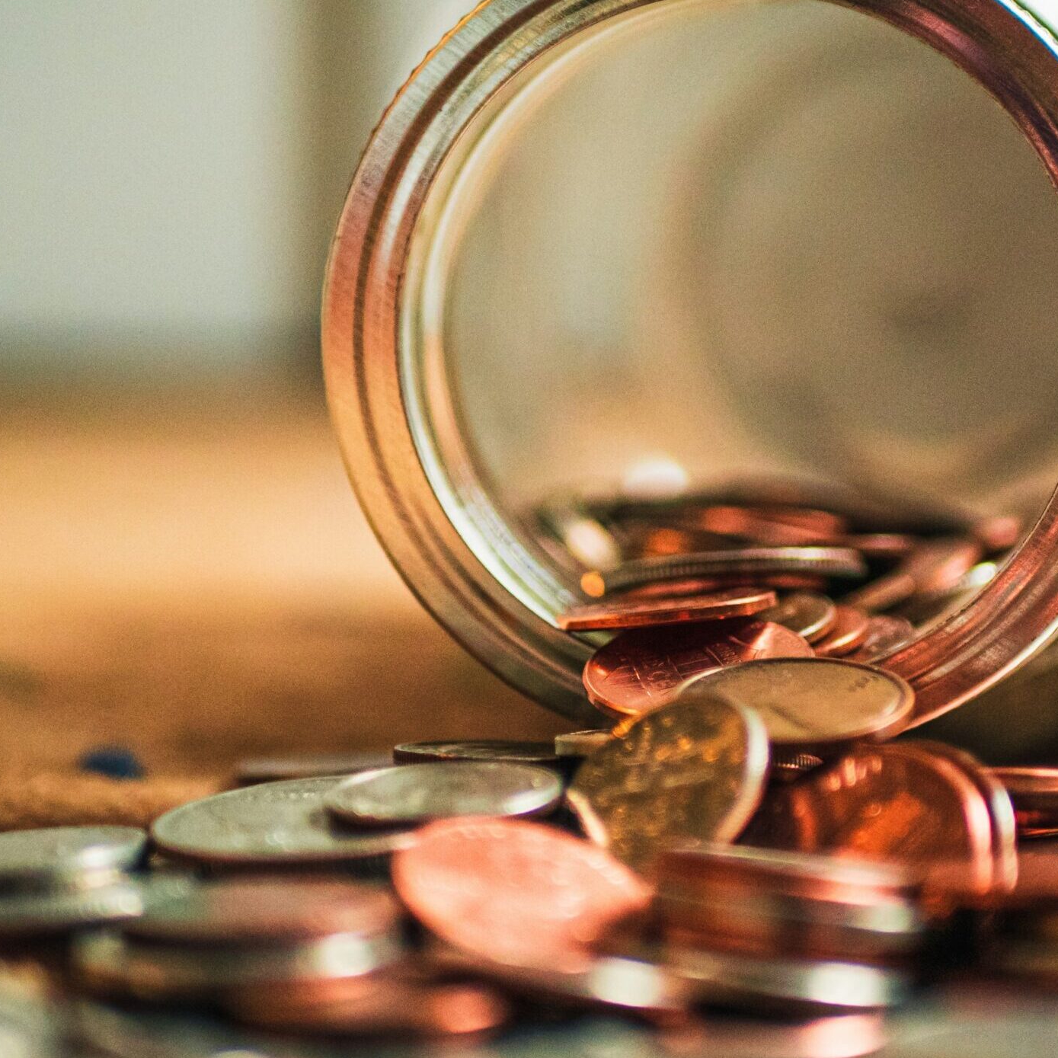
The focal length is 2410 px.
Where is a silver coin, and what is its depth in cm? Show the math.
Position in the image: (223, 963)
Edge pixels: (78, 971), (402, 951)
Span in pixels = √((402 − 78)² + (971 − 951)²) = 325 px
Physical span ≈ 2.2 cm
Distance from the camera = focal length × physical span / span in pixels = 2410 × 2.2 / 325 = 16.3 cm
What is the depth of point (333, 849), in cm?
18.2
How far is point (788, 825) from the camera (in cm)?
18.8
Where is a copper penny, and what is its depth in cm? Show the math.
Position in the image: (373, 1008)
Edge pixels: (225, 1006), (507, 1010)
Span in pixels = √((507 − 225)² + (1010 − 1006)²) = 282 px
Physical span ≈ 1.9 cm
Distance from the camera = focal length × physical span / span in pixels = 2410 × 1.9 / 282 = 16.2 cm
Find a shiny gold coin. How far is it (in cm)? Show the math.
Position in the image: (813, 698)
Edge pixels: (683, 686), (913, 707)
Span in pixels = √((913 − 683)² + (707 − 686)²) = 231 px
Physical span ≈ 1.8 cm
Distance from the camera = focal length × physical span / span in pixels = 2410 × 1.8 / 231 = 18.8 cm
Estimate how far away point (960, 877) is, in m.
0.173
